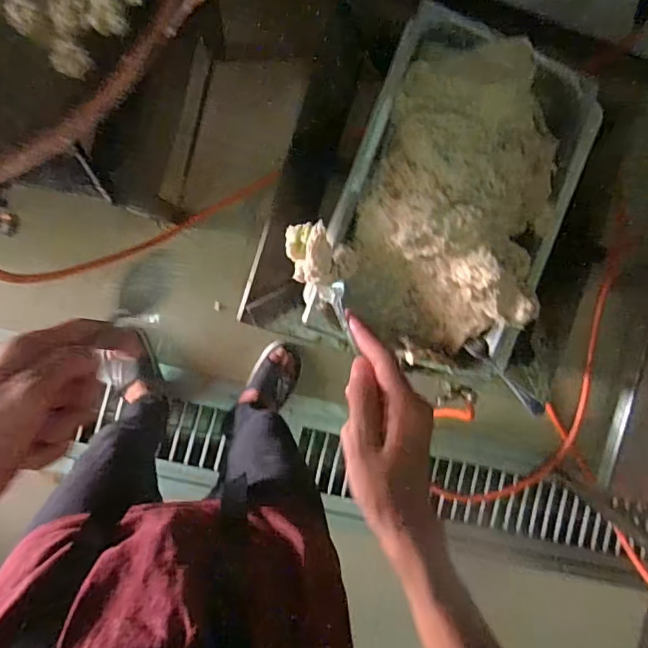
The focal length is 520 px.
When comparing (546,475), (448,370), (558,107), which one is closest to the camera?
(558,107)

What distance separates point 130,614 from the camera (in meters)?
0.417

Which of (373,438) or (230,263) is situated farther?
(230,263)

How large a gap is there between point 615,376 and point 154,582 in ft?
4.719

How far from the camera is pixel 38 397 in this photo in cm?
32.6

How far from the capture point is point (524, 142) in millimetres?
752

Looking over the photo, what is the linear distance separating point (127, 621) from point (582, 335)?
60.40 inches

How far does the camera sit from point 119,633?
400 mm

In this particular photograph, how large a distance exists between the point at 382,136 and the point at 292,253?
47.6 cm

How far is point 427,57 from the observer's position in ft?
2.512

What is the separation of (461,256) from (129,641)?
0.619m

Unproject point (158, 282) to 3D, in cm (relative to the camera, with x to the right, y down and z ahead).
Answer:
(-46.2, -12.2, 144.3)

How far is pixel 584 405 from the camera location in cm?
161.4

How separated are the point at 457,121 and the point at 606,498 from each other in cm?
130.1

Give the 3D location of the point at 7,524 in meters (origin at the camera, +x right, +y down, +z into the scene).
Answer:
(-0.455, 0.283, 0.778)

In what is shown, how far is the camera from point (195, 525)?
0.546 metres

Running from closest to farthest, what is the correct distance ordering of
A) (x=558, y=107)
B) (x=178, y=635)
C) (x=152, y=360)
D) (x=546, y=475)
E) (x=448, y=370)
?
(x=178, y=635) < (x=558, y=107) < (x=448, y=370) < (x=152, y=360) < (x=546, y=475)

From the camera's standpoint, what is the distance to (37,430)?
1.102ft

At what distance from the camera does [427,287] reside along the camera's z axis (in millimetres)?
864

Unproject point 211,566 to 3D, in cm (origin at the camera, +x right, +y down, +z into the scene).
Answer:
(-9.8, 20.9, 47.6)

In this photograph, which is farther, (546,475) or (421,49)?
(546,475)

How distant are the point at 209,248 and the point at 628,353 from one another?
1.203 meters

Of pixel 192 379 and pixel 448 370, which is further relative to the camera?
pixel 192 379
